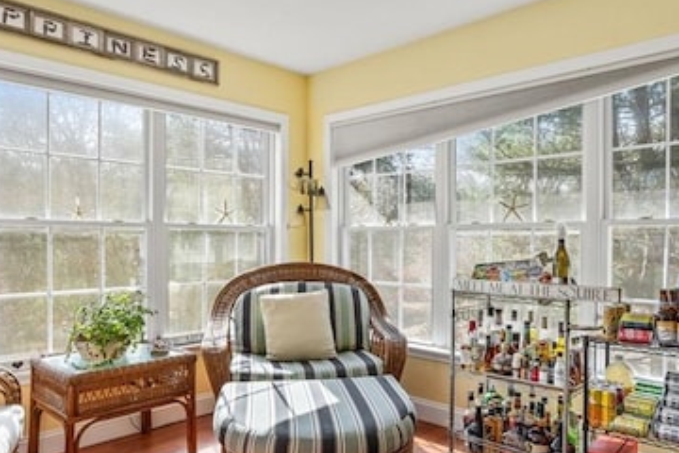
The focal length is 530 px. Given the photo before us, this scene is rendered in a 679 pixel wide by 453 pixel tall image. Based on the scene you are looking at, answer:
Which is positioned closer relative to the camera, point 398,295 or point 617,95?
point 617,95

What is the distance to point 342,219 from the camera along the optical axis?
4.01m

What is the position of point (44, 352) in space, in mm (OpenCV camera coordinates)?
(-1636, 704, 3028)

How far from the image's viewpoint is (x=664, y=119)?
256 centimetres

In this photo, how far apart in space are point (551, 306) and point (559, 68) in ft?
4.06

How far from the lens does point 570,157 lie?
9.45 feet

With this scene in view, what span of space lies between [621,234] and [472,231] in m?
0.87

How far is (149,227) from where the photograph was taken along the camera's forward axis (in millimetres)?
3440

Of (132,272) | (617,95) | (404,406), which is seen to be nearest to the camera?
(404,406)

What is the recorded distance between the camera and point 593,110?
9.11 feet

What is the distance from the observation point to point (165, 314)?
11.4 ft

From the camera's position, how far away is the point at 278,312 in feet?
9.63

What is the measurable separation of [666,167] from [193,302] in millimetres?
2923

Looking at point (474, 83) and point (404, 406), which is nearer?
point (404, 406)

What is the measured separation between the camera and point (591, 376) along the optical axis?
2.41m

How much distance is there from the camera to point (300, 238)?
163 inches

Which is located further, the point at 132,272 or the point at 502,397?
the point at 132,272

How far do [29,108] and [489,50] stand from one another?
2591 mm

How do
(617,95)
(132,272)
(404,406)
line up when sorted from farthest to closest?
1. (132,272)
2. (617,95)
3. (404,406)

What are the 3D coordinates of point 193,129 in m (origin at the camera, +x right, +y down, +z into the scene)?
(-0.97, -0.65, 3.65)

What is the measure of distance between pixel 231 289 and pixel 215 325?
0.24 metres

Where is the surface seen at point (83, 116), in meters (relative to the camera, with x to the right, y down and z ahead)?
(-1.48, -0.64, 3.21)

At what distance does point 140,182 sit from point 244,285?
0.97m
